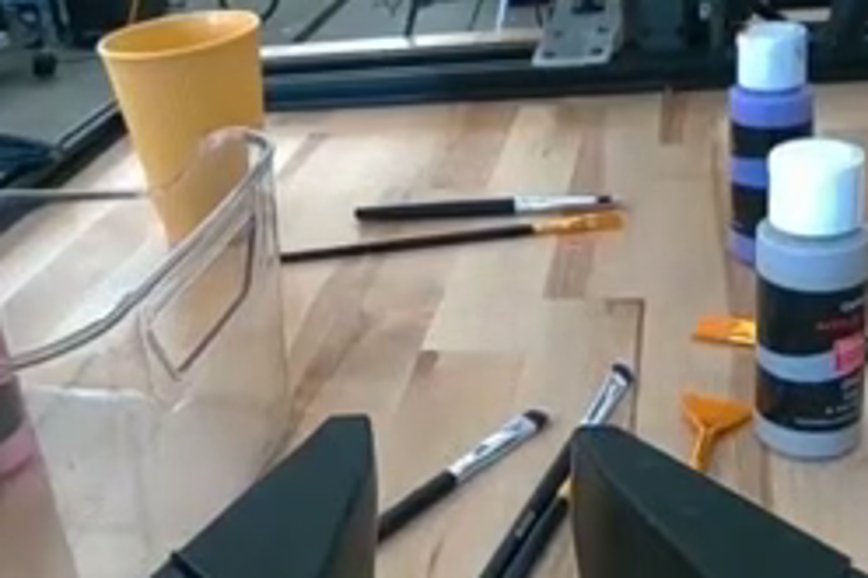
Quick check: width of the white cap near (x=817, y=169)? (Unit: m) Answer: about 0.025 meters
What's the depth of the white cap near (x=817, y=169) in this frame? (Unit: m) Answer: about 0.328 meters
